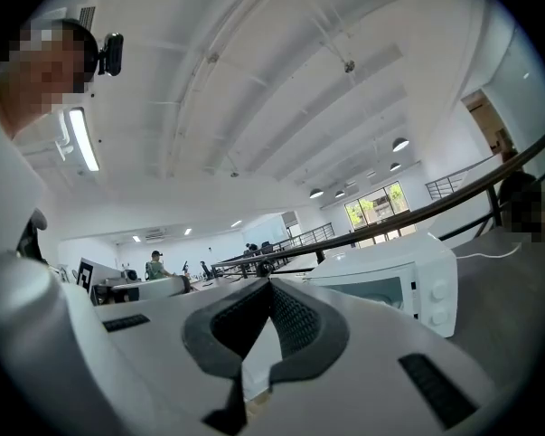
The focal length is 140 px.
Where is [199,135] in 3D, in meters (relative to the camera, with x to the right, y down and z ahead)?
(-1.673, -1.878, 2.596)

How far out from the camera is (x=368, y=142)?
4320 mm

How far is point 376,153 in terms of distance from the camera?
488.5 centimetres

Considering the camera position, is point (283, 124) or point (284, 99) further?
point (283, 124)

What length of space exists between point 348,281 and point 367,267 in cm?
7.5

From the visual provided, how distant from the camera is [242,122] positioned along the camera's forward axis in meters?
2.616

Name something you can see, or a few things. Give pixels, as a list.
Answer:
- microwave [394,286]

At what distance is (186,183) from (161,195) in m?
0.781

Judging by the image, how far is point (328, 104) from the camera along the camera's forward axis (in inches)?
102.13

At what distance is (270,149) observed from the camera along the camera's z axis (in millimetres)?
3961

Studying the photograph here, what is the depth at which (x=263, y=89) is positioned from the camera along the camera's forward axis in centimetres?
201.7

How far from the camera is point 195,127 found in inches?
92.61

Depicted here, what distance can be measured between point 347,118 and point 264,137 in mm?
2657

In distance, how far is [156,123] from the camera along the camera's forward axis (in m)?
1.681

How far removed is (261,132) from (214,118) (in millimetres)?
1298

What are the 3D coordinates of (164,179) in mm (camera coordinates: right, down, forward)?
(-2934, -1026, 3075)

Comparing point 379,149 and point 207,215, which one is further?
point 379,149

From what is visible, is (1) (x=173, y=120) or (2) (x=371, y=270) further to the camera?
(1) (x=173, y=120)
